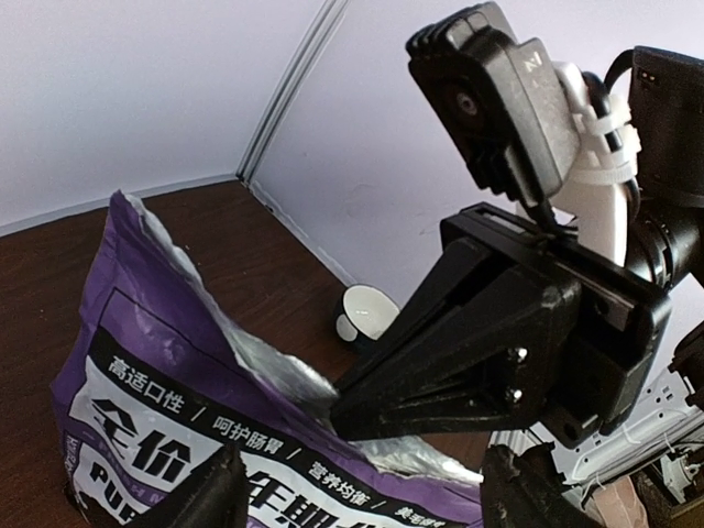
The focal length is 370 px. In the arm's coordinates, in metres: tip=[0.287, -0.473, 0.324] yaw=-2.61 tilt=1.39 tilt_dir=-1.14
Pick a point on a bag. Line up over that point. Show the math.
Bag: pixel (162, 382)
Where the gripper would land: (273, 522)
Offset right in the picture ≈ -0.061 m
Offset up in the picture ≈ 0.022 m
Picture right, in the arm's axes = (cos(yaw), sin(yaw)) = (cos(-2.61), sin(-2.61)) = (-0.862, -0.507)
Picture up, in the arm's axes = (-sin(yaw), cos(yaw)) = (0.507, -0.862)
Move = offset right × picture right + offset up × picture up = -0.061 × (-0.862, -0.507) + 0.022 × (0.507, -0.862) = (0.064, 0.012) m
Goal = tip + move = (0.287, -0.473) + (0.064, 0.012) = (0.351, -0.461) m
Distance to move = √(0.064² + 0.012²) = 0.065 m
Already lined up (within 0.02 m)? 0.065 ≥ 0.02, so no
